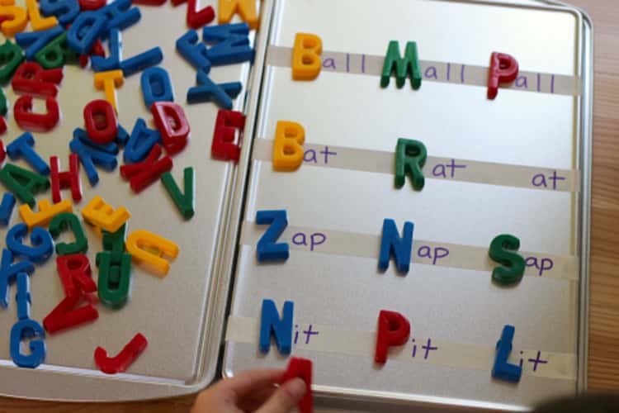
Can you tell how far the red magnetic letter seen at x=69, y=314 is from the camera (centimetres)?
I'd estimate 70.9 centimetres.
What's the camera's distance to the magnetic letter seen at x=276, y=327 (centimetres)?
The magnetic letter seen at x=276, y=327 sits about 70.6 centimetres away.
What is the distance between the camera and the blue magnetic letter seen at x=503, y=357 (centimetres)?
About 69.1 centimetres from the camera.
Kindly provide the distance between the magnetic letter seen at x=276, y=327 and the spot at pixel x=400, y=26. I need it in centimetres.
Somewhere around 27.5 centimetres.
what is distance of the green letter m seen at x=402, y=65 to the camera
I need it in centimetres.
Close to 81.2 centimetres.
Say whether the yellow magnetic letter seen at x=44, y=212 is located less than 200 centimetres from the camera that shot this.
yes
